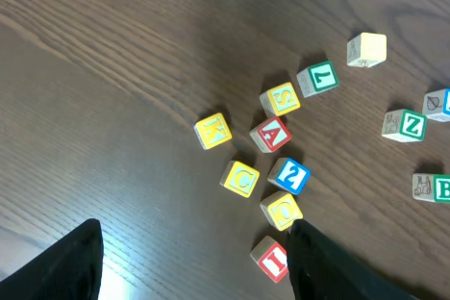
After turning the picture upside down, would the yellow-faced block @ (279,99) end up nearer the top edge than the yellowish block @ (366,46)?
Yes
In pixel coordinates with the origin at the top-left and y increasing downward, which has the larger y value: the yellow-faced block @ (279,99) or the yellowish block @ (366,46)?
The yellow-faced block
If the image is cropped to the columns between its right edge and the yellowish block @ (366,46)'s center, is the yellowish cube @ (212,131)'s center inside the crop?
No
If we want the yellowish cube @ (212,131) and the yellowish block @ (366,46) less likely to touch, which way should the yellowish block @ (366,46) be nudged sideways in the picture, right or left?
Right
